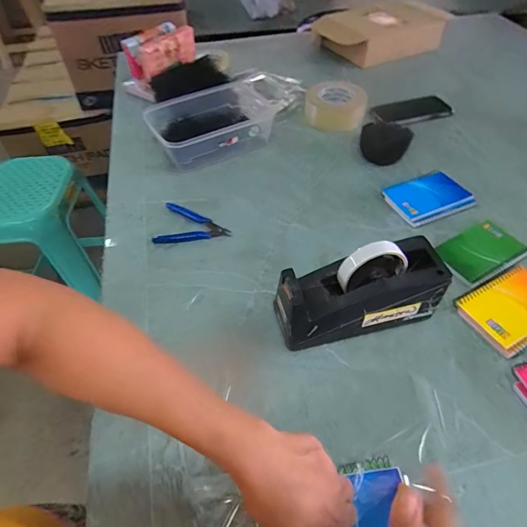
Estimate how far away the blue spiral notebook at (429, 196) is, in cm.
66.5
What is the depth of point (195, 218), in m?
0.63
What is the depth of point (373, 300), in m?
0.44
